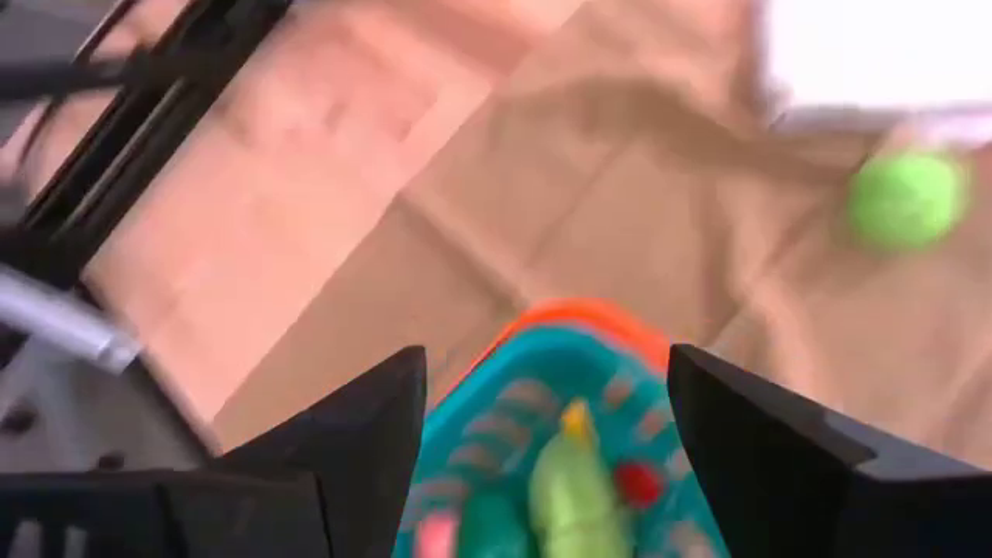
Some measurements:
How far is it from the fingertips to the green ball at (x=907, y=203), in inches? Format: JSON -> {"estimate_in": 9.8}
